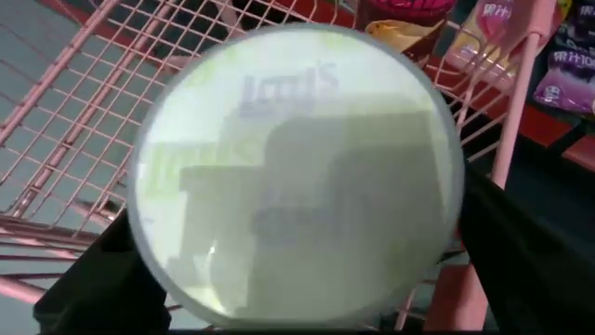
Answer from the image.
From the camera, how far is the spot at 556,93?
About 411 millimetres.
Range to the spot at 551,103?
Approximately 411 millimetres.
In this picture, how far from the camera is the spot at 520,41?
The depth is 192 millimetres.
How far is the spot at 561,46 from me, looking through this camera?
Approximately 434 millimetres.
